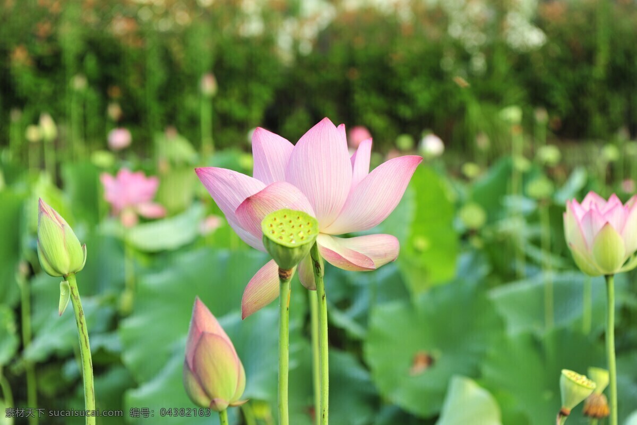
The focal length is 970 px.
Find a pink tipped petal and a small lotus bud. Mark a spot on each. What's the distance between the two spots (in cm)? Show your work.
Pink tipped petal: pixel (322, 170), depth ≈ 94.7 cm
Small lotus bud: pixel (211, 363), depth ≈ 93.7 cm
Gap in the image plane ≈ 21.6 cm
Depth gap = 94.7 - 93.7 = 1.0 cm
Total distance = sqrt(gap in the image plane^2 + depth gap^2) = sqrt(21.6^2 + 1.0^2) = 21.6 cm
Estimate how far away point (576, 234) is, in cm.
116.9
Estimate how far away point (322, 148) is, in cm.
94.9
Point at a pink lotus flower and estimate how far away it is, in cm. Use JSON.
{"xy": [316, 196], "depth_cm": 95.4}
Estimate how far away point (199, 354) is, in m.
0.940
